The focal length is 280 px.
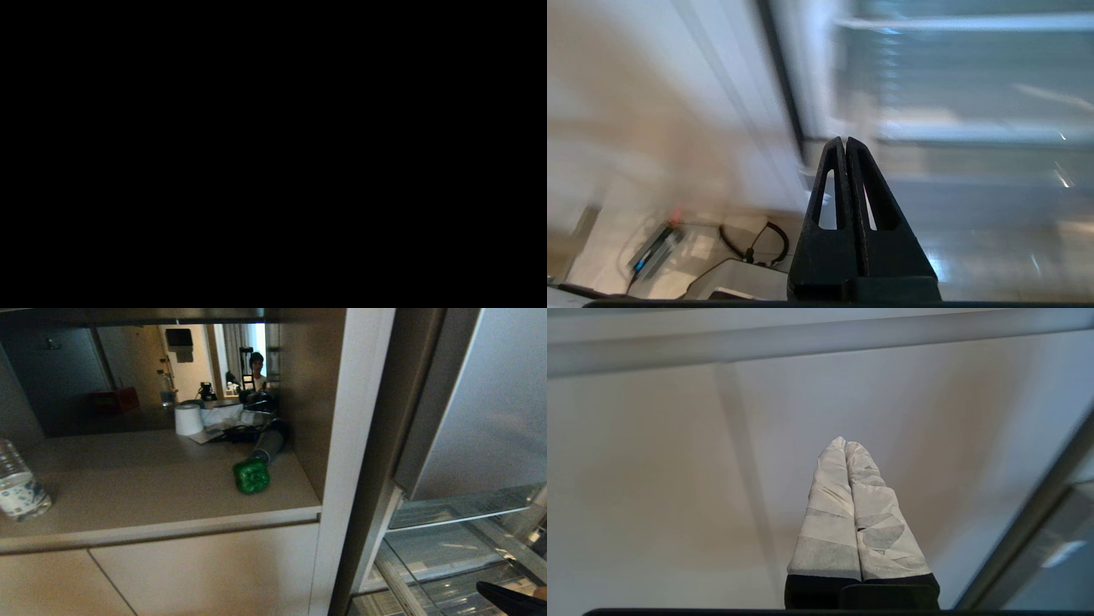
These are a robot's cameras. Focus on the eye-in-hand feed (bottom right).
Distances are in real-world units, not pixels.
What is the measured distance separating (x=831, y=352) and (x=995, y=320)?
0.188m

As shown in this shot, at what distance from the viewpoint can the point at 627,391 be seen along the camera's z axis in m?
0.249

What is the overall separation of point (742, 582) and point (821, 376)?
0.355 metres

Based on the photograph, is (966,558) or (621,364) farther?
(966,558)

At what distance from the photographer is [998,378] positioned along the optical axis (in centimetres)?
35.8

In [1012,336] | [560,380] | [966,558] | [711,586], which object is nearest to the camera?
[560,380]

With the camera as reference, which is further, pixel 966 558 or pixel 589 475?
pixel 966 558

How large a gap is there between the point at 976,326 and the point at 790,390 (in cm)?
21.8

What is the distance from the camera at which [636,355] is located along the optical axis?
0.226 meters

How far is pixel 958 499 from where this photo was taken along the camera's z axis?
501 mm

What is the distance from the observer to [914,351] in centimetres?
30.3

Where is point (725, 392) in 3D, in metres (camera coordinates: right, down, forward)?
(-0.096, -0.074, 0.282)

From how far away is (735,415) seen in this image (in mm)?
301

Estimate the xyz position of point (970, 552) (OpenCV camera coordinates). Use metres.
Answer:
(0.345, 0.199, 0.637)

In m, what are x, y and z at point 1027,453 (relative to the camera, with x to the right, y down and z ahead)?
(0.357, -0.021, 0.475)

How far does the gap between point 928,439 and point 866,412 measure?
117 millimetres

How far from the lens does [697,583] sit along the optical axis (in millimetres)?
438

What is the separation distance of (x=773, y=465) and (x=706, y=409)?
4.05 inches

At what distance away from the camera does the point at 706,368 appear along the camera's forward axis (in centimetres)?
26.1

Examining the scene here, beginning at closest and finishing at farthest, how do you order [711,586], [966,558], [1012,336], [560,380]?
[560,380], [1012,336], [711,586], [966,558]

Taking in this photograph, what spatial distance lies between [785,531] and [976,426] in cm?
32.2

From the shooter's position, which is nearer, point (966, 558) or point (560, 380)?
point (560, 380)

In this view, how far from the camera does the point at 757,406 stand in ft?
0.982
